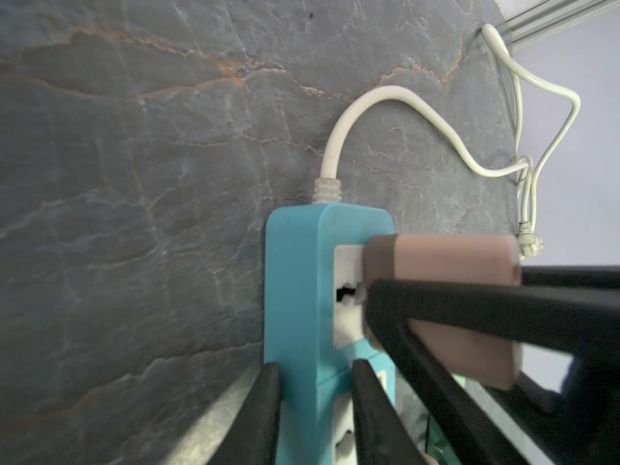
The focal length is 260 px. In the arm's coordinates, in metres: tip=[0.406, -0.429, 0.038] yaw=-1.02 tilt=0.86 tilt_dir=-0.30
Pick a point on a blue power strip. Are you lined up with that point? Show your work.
Blue power strip: at (296, 282)
Spot straight below the gripper: (308, 379)
Error right in the image ≈ -0.007 m
Error up in the image ≈ 0.032 m
Image right, in the arm's axes = (cos(yaw), sin(yaw)) = (cos(-1.02), sin(-1.02)) = (0.523, -0.852)
Image up, in the arm's axes = (-sin(yaw), cos(yaw)) = (0.852, 0.523)
Move = error right * image right + error up * image up = -0.007 * (0.523, -0.852) + 0.032 * (0.852, 0.523) = (0.024, 0.023) m
Goal = tip + move = (0.406, -0.429) + (0.024, 0.023) = (0.430, -0.406) m
Distance to move = sqrt(0.024^2 + 0.023^2) = 0.033 m
Lined up (within 0.02 m)? 0.033 >= 0.02, so no
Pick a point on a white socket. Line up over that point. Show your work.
White socket: at (347, 262)
Spot straight below the gripper: (308, 379)
Error right in the image ≈ 0.010 m
Error up in the image ≈ 0.039 m
Image right, in the arm's axes = (cos(yaw), sin(yaw)) = (cos(-1.02), sin(-1.02)) = (0.523, -0.852)
Image up, in the arm's axes = (-sin(yaw), cos(yaw)) = (0.852, 0.523)
Move = error right * image right + error up * image up = 0.010 * (0.523, -0.852) + 0.039 * (0.852, 0.523) = (0.038, 0.012) m
Goal = tip + move = (0.406, -0.429) + (0.038, 0.012) = (0.444, -0.417) m
Distance to move = sqrt(0.038^2 + 0.012^2) = 0.040 m
Lined up to begin with (within 0.02 m)? 0.040 >= 0.02, so no
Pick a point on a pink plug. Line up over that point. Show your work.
Pink plug: at (440, 258)
Spot straight below the gripper: (308, 379)
Error right in the image ≈ 0.018 m
Error up in the image ≈ 0.041 m
Image right, in the arm's axes = (cos(yaw), sin(yaw)) = (cos(-1.02), sin(-1.02)) = (0.523, -0.852)
Image up, in the arm's axes = (-sin(yaw), cos(yaw)) = (0.852, 0.523)
Move = error right * image right + error up * image up = 0.018 * (0.523, -0.852) + 0.041 * (0.852, 0.523) = (0.044, 0.006) m
Goal = tip + move = (0.406, -0.429) + (0.044, 0.006) = (0.450, -0.423) m
Distance to move = sqrt(0.044^2 + 0.006^2) = 0.044 m
Lined up to begin with (within 0.02 m)? 0.044 >= 0.02, so no
